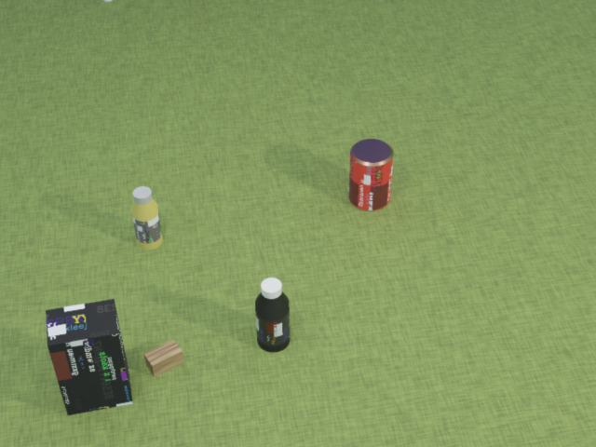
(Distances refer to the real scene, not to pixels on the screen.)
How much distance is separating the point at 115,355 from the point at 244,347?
0.229m

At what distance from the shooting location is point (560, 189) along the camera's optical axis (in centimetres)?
174.2

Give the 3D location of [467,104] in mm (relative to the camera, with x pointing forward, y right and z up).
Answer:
(1932, 337, 237)

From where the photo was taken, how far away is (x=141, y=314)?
1535 millimetres

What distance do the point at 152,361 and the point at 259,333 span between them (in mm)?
164

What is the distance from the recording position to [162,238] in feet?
5.441

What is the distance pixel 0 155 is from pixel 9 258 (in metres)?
0.284

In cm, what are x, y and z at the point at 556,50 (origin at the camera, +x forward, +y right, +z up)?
(206.9, 55.3, 36.9)

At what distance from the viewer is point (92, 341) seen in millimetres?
1300

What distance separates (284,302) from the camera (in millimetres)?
1422

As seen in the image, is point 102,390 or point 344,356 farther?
point 344,356

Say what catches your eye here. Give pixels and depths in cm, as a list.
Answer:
- block (164, 358): 143.5 cm
- can (370, 174): 164.3 cm

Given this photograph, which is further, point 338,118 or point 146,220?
point 338,118

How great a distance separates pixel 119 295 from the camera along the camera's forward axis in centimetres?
156.4

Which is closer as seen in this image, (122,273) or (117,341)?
(117,341)

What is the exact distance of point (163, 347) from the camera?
4.754 ft

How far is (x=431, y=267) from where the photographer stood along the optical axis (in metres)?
1.603

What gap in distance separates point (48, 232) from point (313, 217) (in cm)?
45.9
